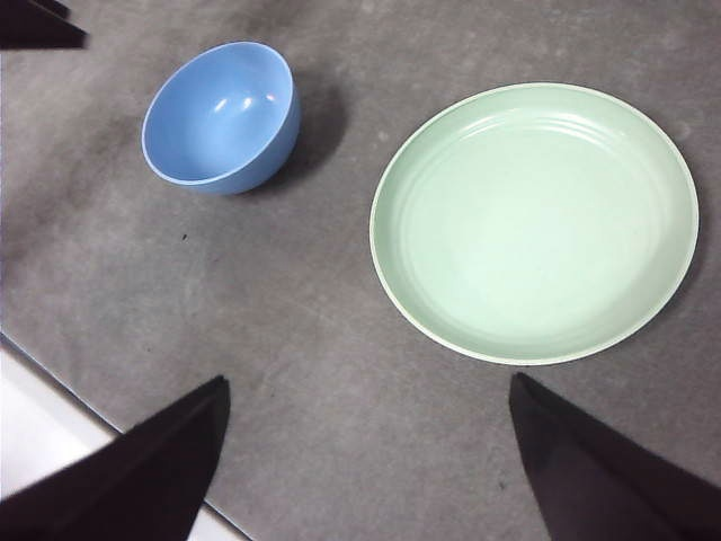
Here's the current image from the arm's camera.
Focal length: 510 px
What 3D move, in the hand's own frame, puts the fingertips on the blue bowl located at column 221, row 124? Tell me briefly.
13.3 centimeters left, 2.7 centimeters up and 37.1 centimeters forward, gripper frame.
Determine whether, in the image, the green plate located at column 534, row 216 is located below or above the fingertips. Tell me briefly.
The green plate located at column 534, row 216 appears above the fingertips in the image.
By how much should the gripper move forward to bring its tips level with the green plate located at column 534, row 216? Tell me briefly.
23.1 centimeters.
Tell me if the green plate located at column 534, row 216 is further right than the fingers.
yes
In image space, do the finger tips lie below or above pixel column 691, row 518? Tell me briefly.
The finger tips appear above pixel column 691, row 518 in the frame.
